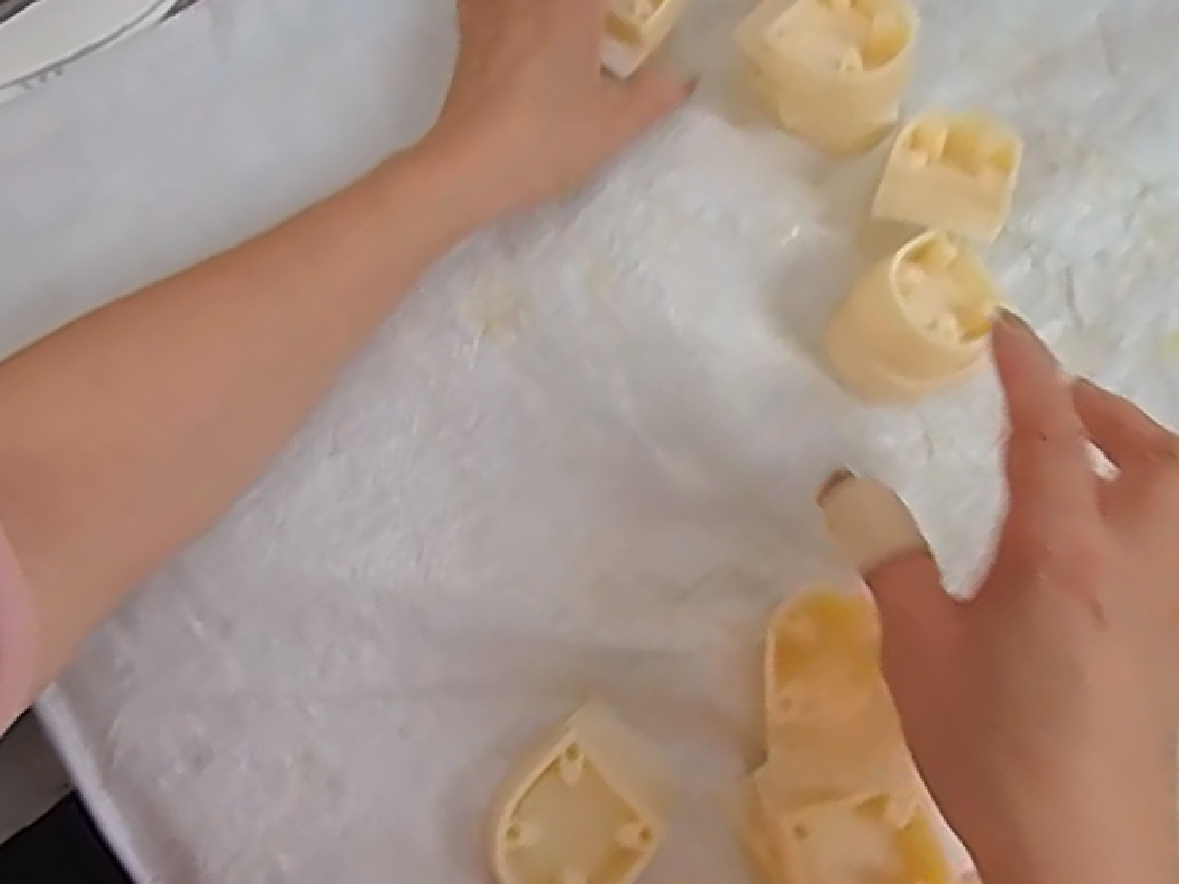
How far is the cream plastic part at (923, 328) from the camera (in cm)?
36.8
